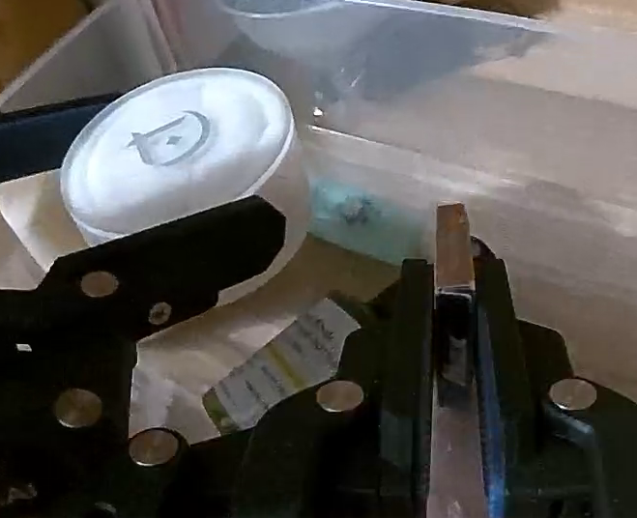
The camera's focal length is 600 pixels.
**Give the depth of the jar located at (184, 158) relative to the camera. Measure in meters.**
Roughly 0.140 m.

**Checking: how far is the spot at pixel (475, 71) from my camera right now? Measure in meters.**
Roughly 0.190 m.

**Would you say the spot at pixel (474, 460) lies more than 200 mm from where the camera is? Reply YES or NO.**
NO.

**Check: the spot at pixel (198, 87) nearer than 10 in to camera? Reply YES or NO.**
YES.

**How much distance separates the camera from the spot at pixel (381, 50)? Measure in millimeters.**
Roughly 207 mm.

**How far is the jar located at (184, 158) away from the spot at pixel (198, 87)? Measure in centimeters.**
Roughly 2.5 cm.

